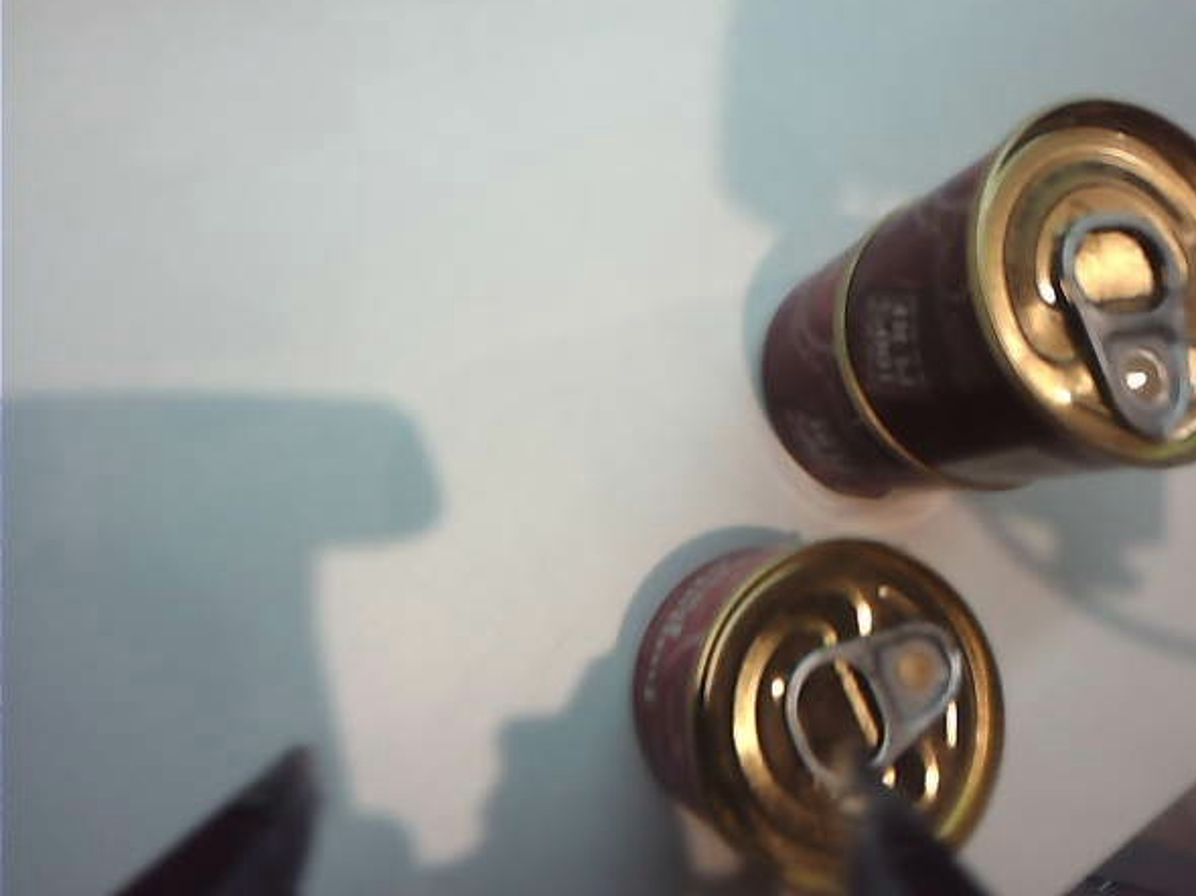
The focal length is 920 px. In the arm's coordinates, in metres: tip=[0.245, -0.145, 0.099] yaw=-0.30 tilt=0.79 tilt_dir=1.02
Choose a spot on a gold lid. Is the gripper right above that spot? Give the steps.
Gold lid: at (1124, 292)
Where the gripper would land: (505, 724)
Error right in the image ≈ 0.076 m
Error up in the image ≈ 0.064 m
Image right, in the arm's axes = (cos(yaw), sin(yaw)) = (cos(-0.30), sin(-0.30)) = (0.955, -0.296)
Image up, in the arm's axes = (-sin(yaw), cos(yaw)) = (0.296, 0.955)
Move = error right * image right + error up * image up = 0.076 * (0.955, -0.296) + 0.064 * (0.296, 0.955) = (0.092, 0.039) m
New position = tip + move = (0.245, -0.145) + (0.092, 0.039) = (0.337, -0.106) m
Length of the move = sqrt(0.092^2 + 0.039^2) = 0.100 m
Lined up (within 0.02 m)? 0.100 >= 0.02, so no
